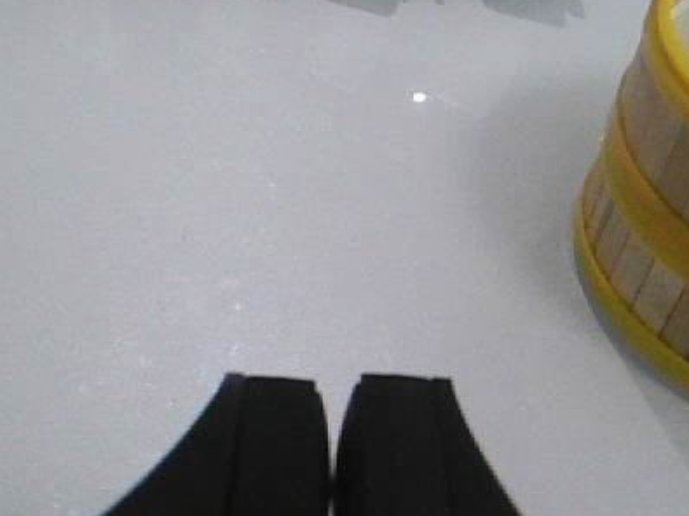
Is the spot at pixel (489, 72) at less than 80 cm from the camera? Yes
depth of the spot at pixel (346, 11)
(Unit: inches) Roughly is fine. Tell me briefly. The distance from the camera to the spot at pixel (346, 11) is 23 in.
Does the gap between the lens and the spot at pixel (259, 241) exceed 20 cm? Yes
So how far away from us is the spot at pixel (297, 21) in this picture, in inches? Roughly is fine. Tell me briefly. The spot at pixel (297, 21) lies at roughly 23 in from the camera.
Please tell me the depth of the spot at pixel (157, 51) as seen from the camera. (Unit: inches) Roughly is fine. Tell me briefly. Seen from the camera, the spot at pixel (157, 51) lies at a depth of 21 in.
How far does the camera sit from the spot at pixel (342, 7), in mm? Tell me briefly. The camera is separated from the spot at pixel (342, 7) by 594 mm.
